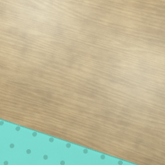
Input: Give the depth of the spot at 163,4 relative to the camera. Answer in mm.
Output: Approximately 1253 millimetres.
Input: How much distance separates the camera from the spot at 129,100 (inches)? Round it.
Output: It's about 48 inches away.
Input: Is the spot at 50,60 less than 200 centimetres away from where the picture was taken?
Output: Yes
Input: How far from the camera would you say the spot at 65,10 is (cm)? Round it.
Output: Approximately 128 centimetres.
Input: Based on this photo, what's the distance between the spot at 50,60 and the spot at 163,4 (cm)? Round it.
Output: Close to 37 centimetres.
